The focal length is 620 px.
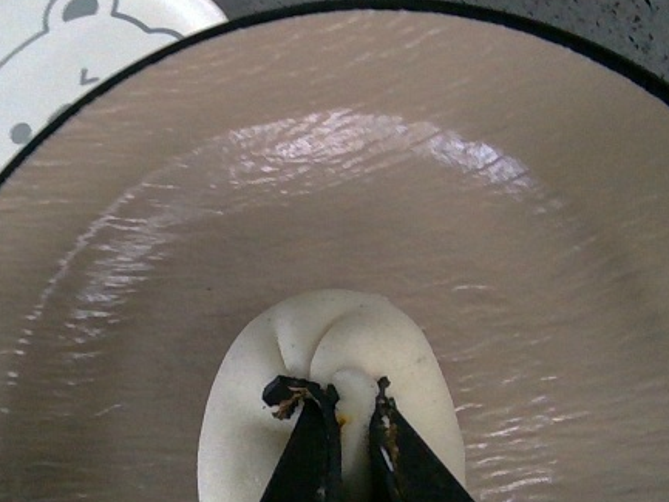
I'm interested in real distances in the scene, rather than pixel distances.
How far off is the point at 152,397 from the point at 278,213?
60 mm

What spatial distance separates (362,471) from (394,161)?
101 mm

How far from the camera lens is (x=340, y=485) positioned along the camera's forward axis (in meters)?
0.075

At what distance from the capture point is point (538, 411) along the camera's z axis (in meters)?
0.142

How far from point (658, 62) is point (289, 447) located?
17.6 cm

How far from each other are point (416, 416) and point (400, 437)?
0.015m

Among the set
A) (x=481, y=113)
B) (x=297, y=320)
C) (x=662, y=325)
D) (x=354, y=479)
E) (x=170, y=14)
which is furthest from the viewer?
(x=170, y=14)

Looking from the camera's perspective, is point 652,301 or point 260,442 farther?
point 652,301

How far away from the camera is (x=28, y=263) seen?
0.519ft

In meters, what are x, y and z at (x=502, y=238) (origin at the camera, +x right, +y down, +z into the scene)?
(0.041, -0.003, 0.156)

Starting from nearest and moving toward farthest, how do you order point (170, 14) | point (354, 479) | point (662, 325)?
1. point (354, 479)
2. point (662, 325)
3. point (170, 14)

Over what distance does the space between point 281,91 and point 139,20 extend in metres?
0.102

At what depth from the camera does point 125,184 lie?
0.166 m

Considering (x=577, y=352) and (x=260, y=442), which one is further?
(x=577, y=352)

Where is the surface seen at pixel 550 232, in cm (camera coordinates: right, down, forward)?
(5.1, -0.4, 15.2)

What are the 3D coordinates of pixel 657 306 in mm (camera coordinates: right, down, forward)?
(69, 12, 136)

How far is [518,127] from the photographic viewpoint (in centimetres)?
15.4

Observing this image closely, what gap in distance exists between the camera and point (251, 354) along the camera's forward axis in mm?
105

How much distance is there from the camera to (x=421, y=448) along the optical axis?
0.083 metres

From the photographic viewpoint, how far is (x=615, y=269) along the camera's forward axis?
143mm

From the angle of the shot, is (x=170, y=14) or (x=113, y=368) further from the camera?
(x=170, y=14)

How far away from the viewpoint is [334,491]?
0.240ft

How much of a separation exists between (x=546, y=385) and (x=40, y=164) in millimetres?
139
